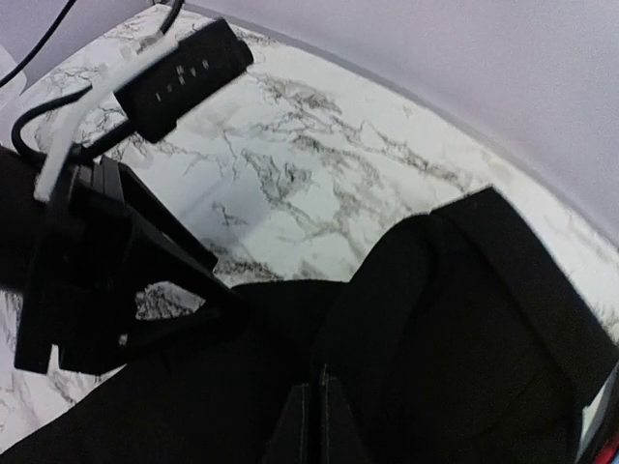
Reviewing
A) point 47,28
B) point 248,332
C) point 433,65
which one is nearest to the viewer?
point 248,332

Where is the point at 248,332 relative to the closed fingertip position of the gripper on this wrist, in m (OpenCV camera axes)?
(-0.035, 0.012, 0.107)

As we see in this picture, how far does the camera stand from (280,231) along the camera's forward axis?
0.796ft

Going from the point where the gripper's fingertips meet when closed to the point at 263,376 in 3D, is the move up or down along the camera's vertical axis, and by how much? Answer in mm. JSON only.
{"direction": "down", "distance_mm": 37}

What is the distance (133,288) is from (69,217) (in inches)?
1.42

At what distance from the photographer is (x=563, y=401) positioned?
0.151 m

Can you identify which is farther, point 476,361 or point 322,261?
point 322,261

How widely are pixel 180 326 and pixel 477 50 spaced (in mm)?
317

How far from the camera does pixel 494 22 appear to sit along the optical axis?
0.701 feet

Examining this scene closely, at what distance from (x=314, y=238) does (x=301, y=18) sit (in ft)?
0.966

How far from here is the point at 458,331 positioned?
0.190m

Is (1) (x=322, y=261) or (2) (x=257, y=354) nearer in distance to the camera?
(2) (x=257, y=354)

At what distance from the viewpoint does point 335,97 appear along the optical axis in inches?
12.34

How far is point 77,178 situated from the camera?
0.102m

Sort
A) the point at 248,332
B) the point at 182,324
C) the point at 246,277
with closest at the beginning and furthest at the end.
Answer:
the point at 182,324 → the point at 248,332 → the point at 246,277

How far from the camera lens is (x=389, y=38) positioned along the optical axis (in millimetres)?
302

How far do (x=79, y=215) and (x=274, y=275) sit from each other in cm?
14.8

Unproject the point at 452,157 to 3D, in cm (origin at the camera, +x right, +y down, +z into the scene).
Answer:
(13.7, -6.6, 27.8)

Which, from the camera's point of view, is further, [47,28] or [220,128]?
[47,28]

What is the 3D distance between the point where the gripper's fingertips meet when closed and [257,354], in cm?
10.7

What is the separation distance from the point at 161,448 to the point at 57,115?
38.5 cm

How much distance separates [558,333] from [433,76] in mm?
264

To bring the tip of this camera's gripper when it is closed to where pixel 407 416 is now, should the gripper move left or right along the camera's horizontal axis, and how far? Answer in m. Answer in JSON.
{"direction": "right", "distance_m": 0.062}

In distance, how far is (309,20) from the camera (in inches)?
13.90

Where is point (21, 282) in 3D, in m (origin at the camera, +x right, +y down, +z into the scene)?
(-0.100, 0.019, 0.089)

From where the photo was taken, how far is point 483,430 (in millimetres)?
159

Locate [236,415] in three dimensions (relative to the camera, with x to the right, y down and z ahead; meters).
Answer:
(-0.039, 0.112, 0.178)
